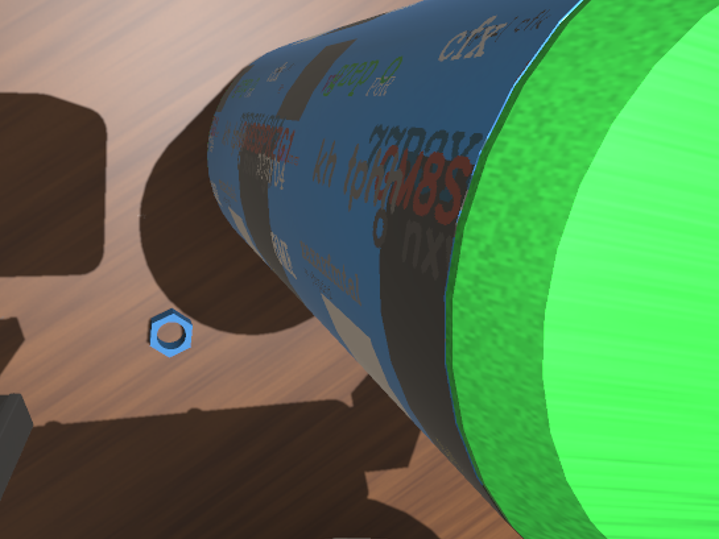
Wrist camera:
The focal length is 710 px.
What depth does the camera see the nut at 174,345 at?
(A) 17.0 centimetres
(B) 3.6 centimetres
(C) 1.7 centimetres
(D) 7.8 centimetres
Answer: A
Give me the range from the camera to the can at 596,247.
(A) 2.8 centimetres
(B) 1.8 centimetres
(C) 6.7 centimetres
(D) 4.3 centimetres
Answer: D
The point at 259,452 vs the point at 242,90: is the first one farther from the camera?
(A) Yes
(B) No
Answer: A
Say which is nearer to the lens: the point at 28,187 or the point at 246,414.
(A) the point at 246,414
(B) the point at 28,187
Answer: B
